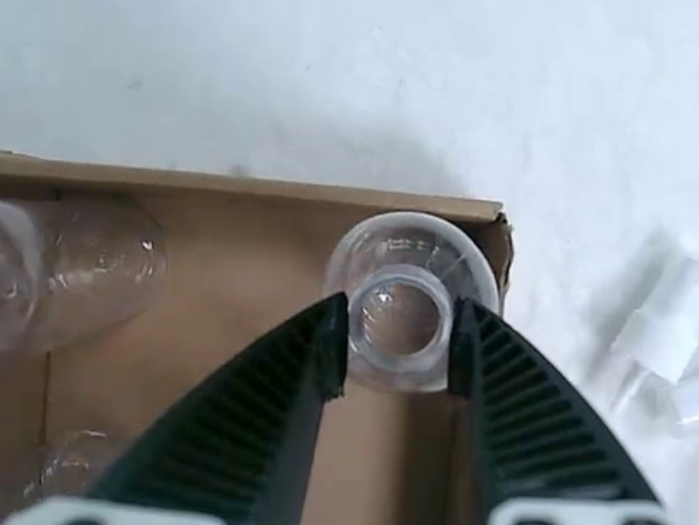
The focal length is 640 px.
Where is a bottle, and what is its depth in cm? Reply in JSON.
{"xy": [27, 275], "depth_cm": 17.0}
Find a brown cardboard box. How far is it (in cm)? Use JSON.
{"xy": [250, 243], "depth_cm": 23.7}
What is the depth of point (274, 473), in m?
0.092
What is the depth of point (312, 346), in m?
0.123
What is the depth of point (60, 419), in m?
0.241
